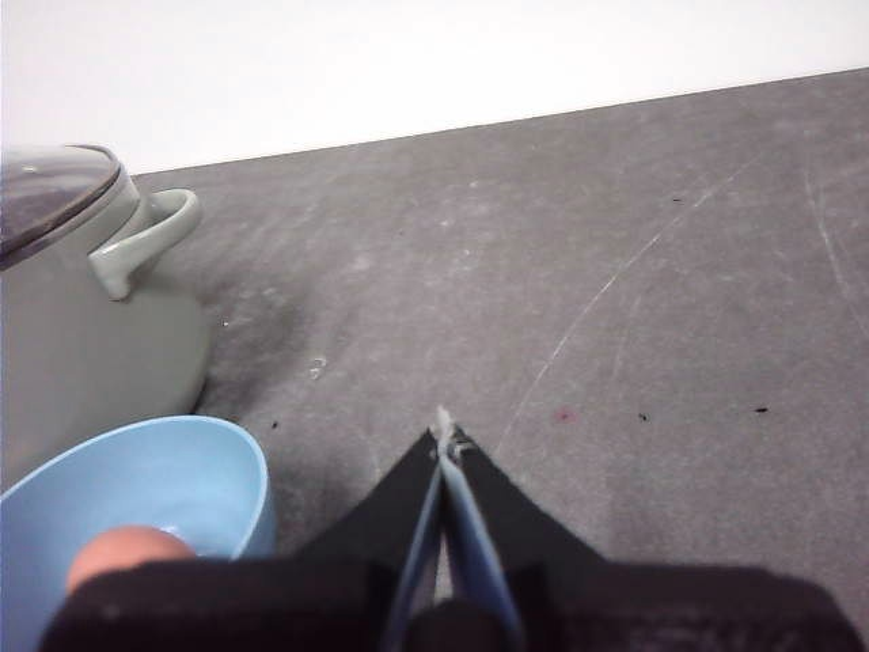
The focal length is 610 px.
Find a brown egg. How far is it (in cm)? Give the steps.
Location: (128, 546)
Opposite edges: (71, 566), (174, 536)
Apparent span = sqrt((174 - 71)^2 + (566 - 536)^2) = 107 px
Actual span: about 4.2 cm
Distance = focal length * actual span / apparent span = 610 * 4.2 / 107 = 23.9 cm
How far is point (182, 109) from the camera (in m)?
0.796
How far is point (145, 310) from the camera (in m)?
0.302
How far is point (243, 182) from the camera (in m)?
0.733
